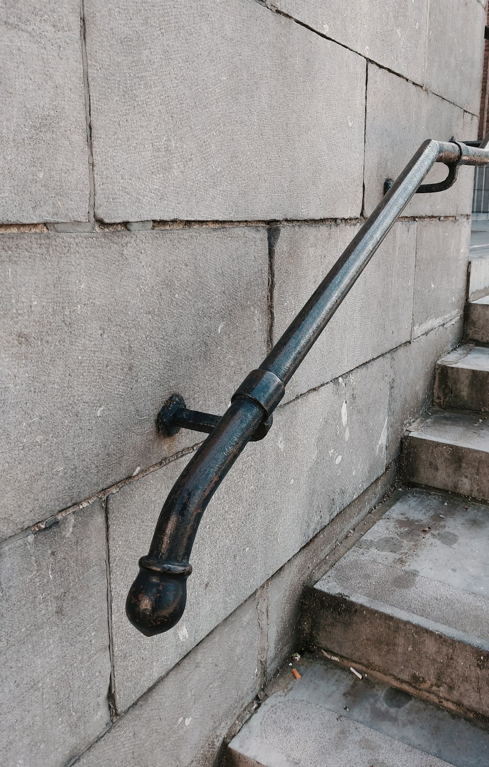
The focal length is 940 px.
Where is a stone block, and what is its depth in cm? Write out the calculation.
Position in the image: (249, 514)
Edges: (114, 646), (387, 383)
Apparent span = sqrt((387 - 114)**2 + (646 - 383)**2) = 379 px
Physical span ~ 53.7 cm
Distance from the camera = focal length * physical span / apparent span = 940 * 53.7 / 379 = 133.2 cm
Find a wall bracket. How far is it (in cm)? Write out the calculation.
Position in the image: (196, 420)
Edges: (157, 415), (269, 428)
Apparent span = sqrt((269 - 157)**2 + (428 - 415)**2) = 113 px
Physical span ~ 13.1 cm
Distance from the camera = focal length * physical span / apparent span = 940 * 13.1 / 113 = 109.0 cm
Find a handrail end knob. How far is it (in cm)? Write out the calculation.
Position in the image: (157, 596)
Edges: (144, 634), (169, 563)
Apparent span = sqrt((169 - 144)**2 + (634 - 563)**2) = 75 px
Physical span ~ 6.6 cm
Distance from the camera = focal length * physical span / apparent span = 940 * 6.6 / 75 = 82.7 cm
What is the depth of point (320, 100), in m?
1.352
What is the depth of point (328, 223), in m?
1.438
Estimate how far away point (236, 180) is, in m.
1.173
